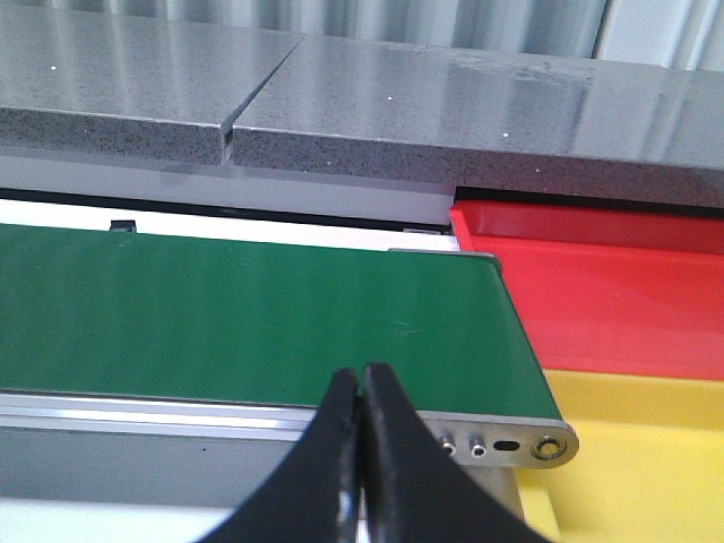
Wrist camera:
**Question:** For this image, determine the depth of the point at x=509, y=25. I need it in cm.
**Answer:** About 104.1 cm

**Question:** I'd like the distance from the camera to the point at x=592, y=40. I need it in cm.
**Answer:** About 104.4 cm

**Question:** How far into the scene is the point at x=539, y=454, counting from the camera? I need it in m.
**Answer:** About 0.255 m

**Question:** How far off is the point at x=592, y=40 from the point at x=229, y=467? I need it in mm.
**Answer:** About 1051 mm

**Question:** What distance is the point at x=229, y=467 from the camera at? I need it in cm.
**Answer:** About 26.7 cm

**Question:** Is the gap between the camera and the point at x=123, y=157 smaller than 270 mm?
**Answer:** Nope

